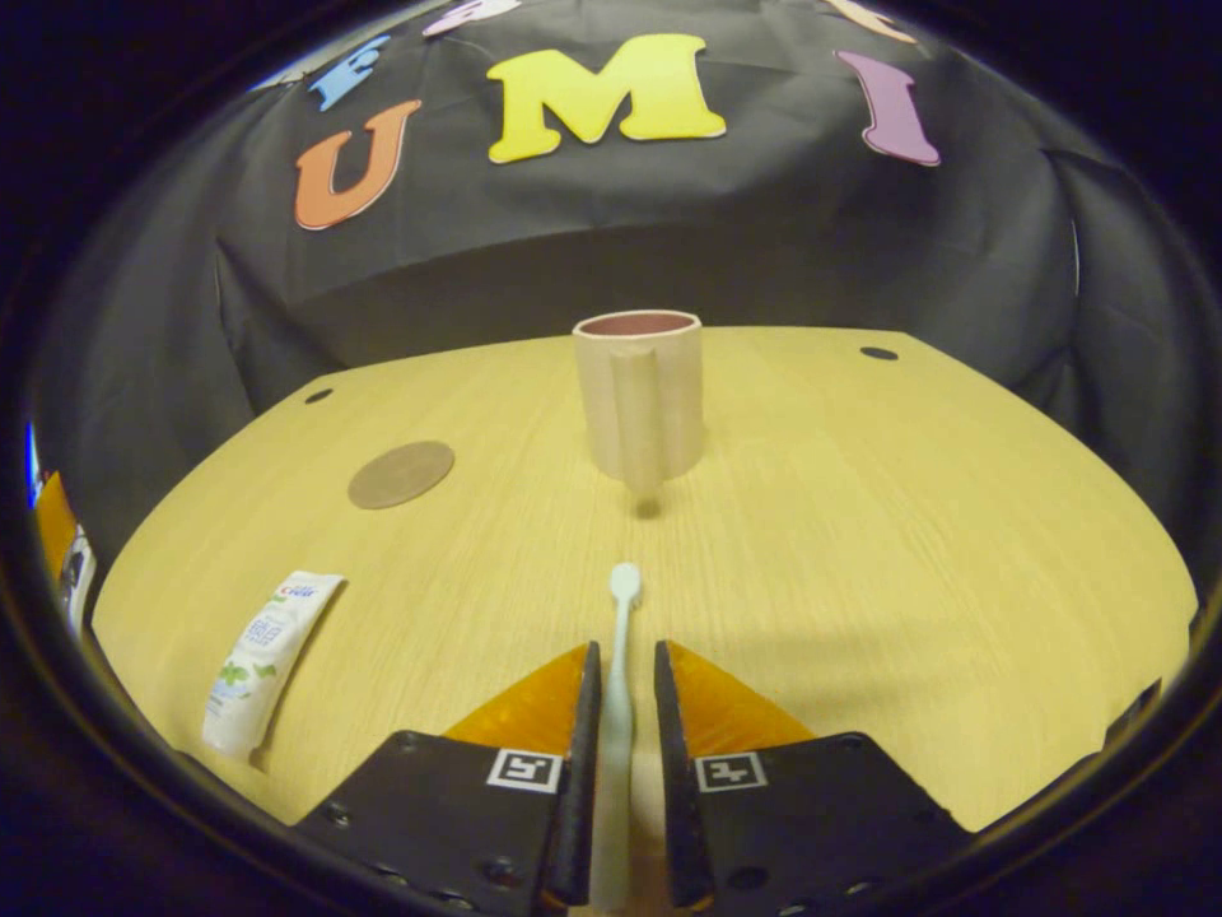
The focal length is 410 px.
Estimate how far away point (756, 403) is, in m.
0.35
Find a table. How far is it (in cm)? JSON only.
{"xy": [900, 510], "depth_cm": 20.9}
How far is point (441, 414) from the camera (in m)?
0.38
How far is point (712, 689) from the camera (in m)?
0.11
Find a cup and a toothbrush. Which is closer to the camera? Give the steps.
Cup: at (639, 395), depth ≈ 18.4 cm
Toothbrush: at (619, 662), depth ≈ 14.0 cm
Comparison: 14.0 < 18.4
Closer: toothbrush
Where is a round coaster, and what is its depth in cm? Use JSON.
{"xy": [401, 474], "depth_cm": 28.6}
